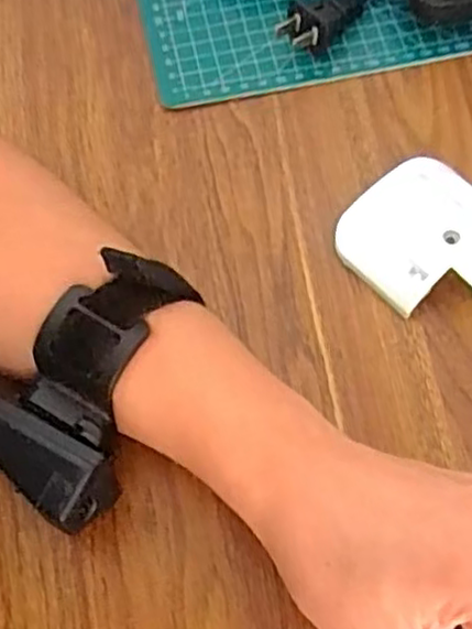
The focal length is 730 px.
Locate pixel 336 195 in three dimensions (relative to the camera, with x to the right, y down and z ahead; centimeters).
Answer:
(5.1, -5.8, 37.8)

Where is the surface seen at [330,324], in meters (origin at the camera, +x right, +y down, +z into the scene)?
(0.045, 0.005, 0.345)

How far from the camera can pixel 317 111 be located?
0.403 m

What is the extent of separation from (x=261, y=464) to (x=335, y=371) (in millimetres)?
87

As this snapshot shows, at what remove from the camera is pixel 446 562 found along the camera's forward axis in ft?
0.720

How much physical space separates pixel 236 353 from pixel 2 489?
0.399 ft

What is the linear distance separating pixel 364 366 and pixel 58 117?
0.207 meters

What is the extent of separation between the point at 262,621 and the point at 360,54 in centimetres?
29.7

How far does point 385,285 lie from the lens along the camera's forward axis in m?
0.343

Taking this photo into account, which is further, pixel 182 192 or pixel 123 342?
pixel 182 192

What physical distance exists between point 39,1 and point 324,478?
1.074 feet

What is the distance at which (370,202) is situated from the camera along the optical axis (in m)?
0.361

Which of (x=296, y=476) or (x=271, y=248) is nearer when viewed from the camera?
(x=296, y=476)

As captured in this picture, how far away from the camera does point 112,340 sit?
0.928 ft

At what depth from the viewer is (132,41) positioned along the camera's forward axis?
430 millimetres

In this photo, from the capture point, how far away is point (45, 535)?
1.020ft

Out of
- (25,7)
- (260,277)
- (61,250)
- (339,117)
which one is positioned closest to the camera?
(61,250)

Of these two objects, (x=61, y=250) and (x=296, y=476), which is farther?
(x=61, y=250)

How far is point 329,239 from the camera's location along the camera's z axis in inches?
14.31

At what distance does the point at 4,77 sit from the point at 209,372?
233 mm

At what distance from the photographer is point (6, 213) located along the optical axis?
0.997 feet

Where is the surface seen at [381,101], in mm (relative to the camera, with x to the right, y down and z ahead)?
(77, -110, 403)

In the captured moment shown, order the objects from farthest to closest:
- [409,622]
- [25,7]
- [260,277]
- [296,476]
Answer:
[25,7]
[260,277]
[296,476]
[409,622]
